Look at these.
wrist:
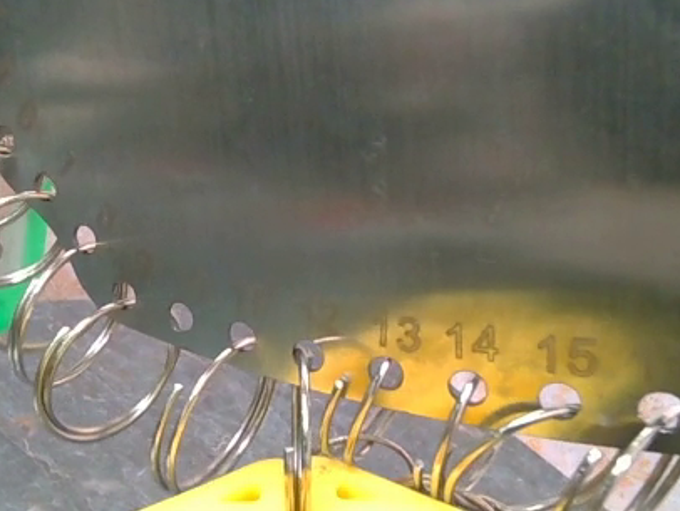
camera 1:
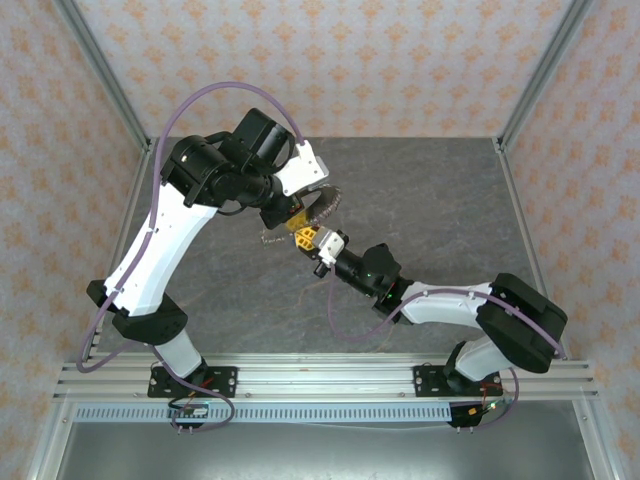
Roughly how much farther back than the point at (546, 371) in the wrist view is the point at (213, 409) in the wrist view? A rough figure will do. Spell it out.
four hundred thirty-seven millimetres
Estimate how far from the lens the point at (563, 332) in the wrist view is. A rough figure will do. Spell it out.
ninety millimetres
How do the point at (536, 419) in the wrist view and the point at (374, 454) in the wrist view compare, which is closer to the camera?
the point at (536, 419) in the wrist view
